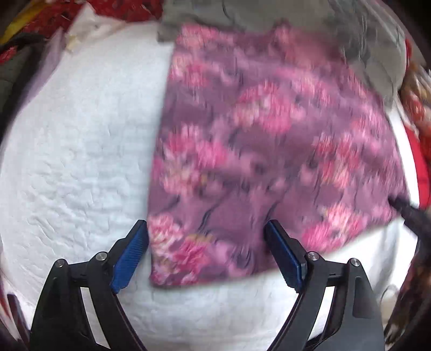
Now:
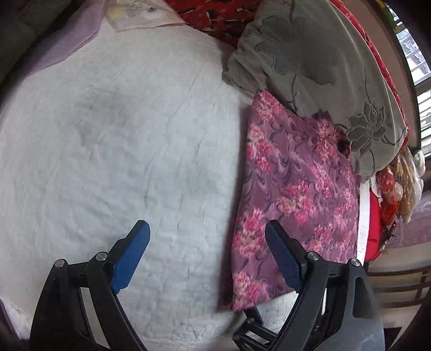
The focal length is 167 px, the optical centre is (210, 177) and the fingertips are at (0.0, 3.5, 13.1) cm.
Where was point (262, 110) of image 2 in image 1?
[189, 42]
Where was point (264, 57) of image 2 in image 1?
[183, 5]
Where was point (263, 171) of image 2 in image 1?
[194, 86]
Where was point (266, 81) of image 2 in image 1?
[196, 20]
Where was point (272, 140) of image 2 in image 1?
[208, 60]
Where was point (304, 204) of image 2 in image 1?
[276, 104]
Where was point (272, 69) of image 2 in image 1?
[195, 7]
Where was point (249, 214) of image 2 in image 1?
[174, 131]
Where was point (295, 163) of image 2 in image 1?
[251, 71]
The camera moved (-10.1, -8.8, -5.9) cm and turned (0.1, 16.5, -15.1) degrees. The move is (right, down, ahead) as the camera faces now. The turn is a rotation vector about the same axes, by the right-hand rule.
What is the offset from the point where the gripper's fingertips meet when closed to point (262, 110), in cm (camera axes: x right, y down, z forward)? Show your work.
Match in image 1: (189, 42)
Lens distortion: noticeable, but triangulation still works here
With the camera's turn undone = (189, 42) rotated by (-0.1, -16.5, 15.1) degrees = (177, 29)
Parallax in x = 177 - 262 = -85 px
Pixels from centre = 177 - 210 = -33 px
Depth = (focal length × move right - pixels from centre × move ahead) / parallax = (167 × (-10.1) - (-33) × (-5.9)) / (-85) = (-1686.7 - 194.7) / (-85) = -1881.4 / (-85) = 22.1 cm
Right of the camera ≈ 7.6 cm
Down from the camera ≈ -9.6 cm
From the fingertips = (right, down, depth) - fingertips = (7.6, -9.6, 22.1) - (0.0, 3.5, 13.1) = (7.6, -13.1, 9.0) cm
Between the fingers? no
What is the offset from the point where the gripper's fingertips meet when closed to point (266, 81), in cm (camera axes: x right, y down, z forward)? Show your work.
Match in image 1: (196, 20)
Lens distortion: noticeable, but triangulation still works here
With the camera's turn undone = (196, 20) rotated by (-0.1, -16.5, 15.1) degrees = (190, 11)
Parallax in x = 190 - 266 = -76 px
Pixels from centre = 190 - 210 = -20 px
Depth = (focal length × move right - pixels from centre × move ahead) / parallax = (167 × (-10.1) - (-20) × (-5.9)) / (-76) = (-1686.7 - 118) / (-76) = -1804.7 / (-76) = 23.7 cm
Right of the camera ≈ 9.5 cm
Down from the camera ≈ -16.1 cm
From the fingertips = (right, down, depth) - fingertips = (9.5, -16.1, 23.7) - (0.0, 3.5, 13.1) = (9.5, -19.6, 10.6) cm
Between the fingers? no
